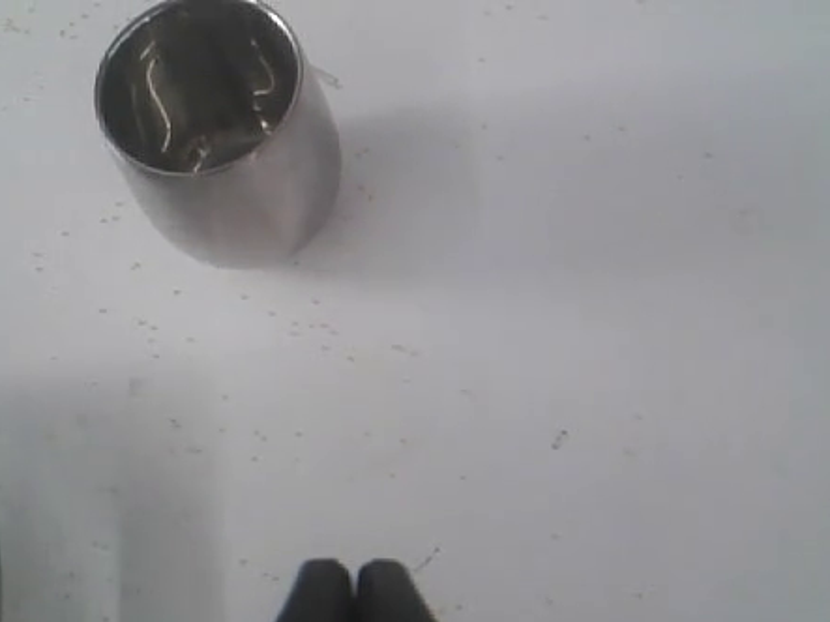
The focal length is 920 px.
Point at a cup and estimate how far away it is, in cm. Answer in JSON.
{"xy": [216, 122], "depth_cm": 33.2}
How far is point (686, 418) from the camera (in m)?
0.302
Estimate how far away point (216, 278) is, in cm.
34.4
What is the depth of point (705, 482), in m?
0.295
